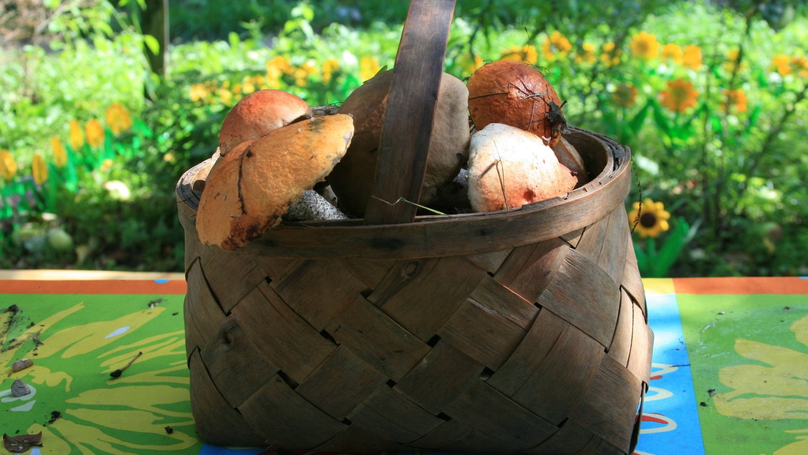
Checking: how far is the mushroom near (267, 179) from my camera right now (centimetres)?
64.4 cm
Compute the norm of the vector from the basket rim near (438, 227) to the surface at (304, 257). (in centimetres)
9.7 cm
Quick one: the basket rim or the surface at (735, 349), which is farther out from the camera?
the surface at (735, 349)
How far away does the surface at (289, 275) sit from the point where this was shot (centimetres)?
70.6 cm
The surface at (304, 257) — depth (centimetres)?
68.8 cm
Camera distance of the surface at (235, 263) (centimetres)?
73.7 cm
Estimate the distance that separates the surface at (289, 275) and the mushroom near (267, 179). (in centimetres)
9.1 cm
